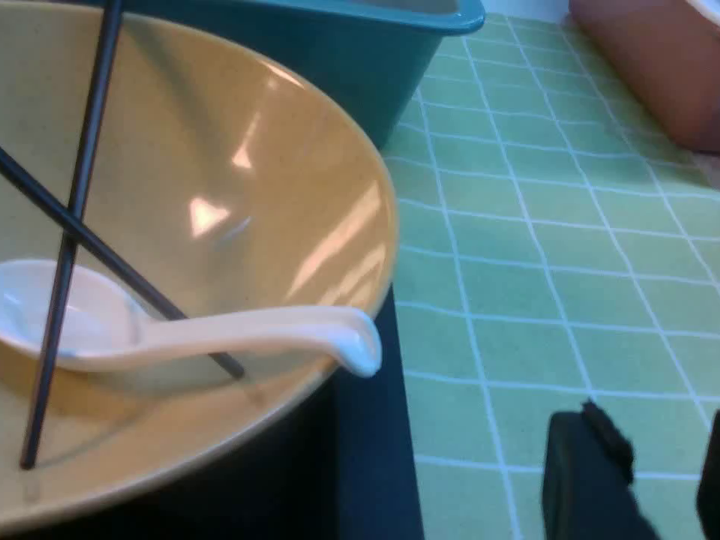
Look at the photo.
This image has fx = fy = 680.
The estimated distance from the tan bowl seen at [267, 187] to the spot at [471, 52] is 31.3 cm.
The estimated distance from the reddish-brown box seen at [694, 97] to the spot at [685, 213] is 9.3 cm.
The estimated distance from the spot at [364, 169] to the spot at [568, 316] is 13.4 cm.
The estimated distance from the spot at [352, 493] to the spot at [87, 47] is 19.8 cm.
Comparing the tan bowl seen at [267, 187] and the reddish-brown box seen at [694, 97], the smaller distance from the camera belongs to the tan bowl.
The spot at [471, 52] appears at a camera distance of 52.4 cm.
